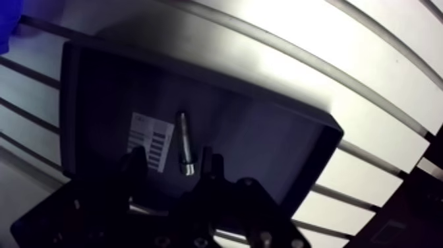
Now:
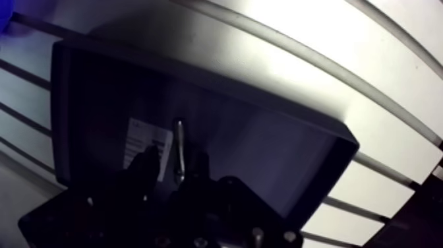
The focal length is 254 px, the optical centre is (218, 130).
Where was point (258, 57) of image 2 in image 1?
[249, 54]
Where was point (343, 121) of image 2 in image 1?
[329, 112]
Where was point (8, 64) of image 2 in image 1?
[15, 64]
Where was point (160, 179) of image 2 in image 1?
[160, 170]
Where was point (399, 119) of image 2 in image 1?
[383, 110]
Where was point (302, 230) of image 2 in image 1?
[293, 218]
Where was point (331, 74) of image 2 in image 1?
[317, 69]
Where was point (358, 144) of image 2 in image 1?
[342, 132]
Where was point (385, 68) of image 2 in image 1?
[367, 63]
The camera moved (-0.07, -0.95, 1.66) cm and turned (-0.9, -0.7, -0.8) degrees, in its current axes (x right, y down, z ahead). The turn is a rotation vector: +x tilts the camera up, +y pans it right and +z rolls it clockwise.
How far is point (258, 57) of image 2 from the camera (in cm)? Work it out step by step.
Same point in image 1: (249, 54)
Lens distortion: small
Without the rotation = (249, 54) rotated by (0.9, 0.7, 0.8) degrees = (253, 50)
Shift in y = 50 − 57 = -7 px, too small to triangulate
Estimated depth ≈ 15.7 cm
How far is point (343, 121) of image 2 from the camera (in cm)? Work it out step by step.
Same point in image 1: (329, 112)
Lens distortion: too large to triangulate
Estimated depth ≈ 17.1 cm
